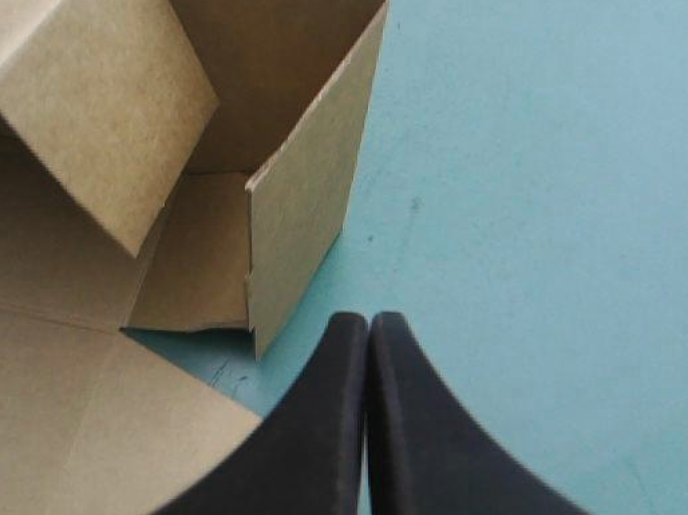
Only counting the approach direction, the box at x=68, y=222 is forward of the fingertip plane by 25.3 cm.
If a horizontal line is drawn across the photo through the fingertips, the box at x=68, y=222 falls above it.
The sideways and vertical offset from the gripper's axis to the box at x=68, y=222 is 17.2 cm to the left and 8.5 cm down.
